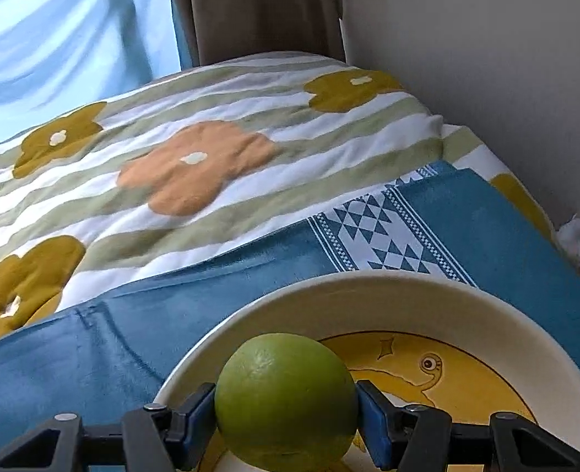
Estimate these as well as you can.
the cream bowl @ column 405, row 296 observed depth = 19.8 cm
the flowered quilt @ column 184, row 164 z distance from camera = 72.7 cm
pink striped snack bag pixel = No pink striped snack bag in view
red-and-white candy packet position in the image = Not in this picture
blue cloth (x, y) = column 74, row 346
